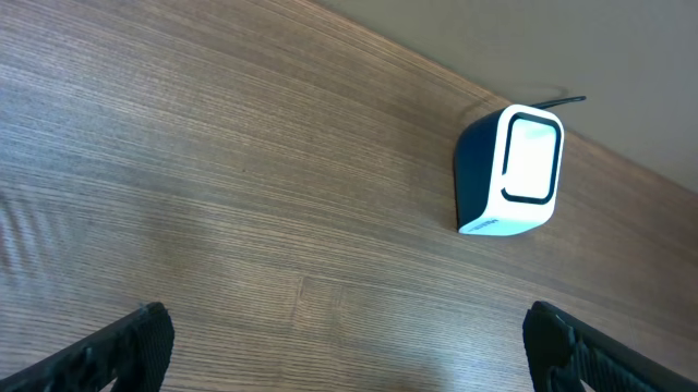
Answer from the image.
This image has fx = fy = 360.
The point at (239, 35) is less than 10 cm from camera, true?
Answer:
No.
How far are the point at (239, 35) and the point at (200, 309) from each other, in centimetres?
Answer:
25.3
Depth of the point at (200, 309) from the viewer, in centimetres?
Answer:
26.9
